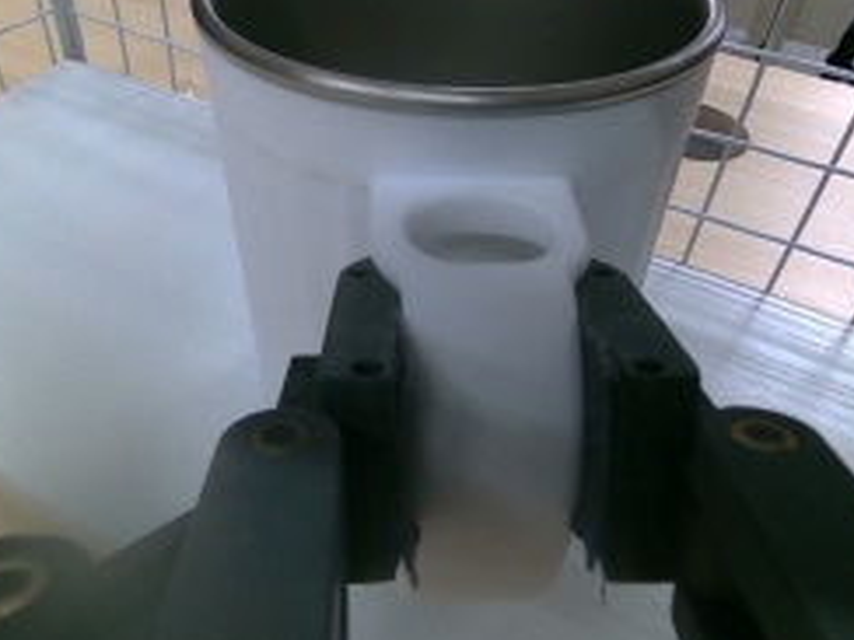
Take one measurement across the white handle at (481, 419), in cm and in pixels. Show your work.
Actual span ≈ 4.8 cm
Edge pixels: (481, 180), (481, 596)
Span in the image = 596 − 180 = 416 px
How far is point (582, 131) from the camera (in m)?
0.090
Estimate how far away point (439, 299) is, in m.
0.080
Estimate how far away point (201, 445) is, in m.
0.178
